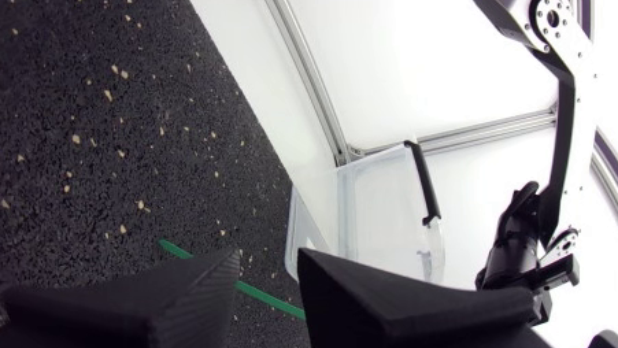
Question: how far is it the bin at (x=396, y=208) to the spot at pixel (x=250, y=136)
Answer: The distance separating the bin at (x=396, y=208) and the spot at pixel (x=250, y=136) is roughly 18.0cm.

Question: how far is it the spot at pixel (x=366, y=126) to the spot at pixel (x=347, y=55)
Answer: The distance separating the spot at pixel (x=366, y=126) and the spot at pixel (x=347, y=55) is roughly 22.1cm.

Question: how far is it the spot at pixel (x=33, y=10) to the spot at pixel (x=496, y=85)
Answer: The distance separating the spot at pixel (x=33, y=10) and the spot at pixel (x=496, y=85) is roughly 92.4cm.

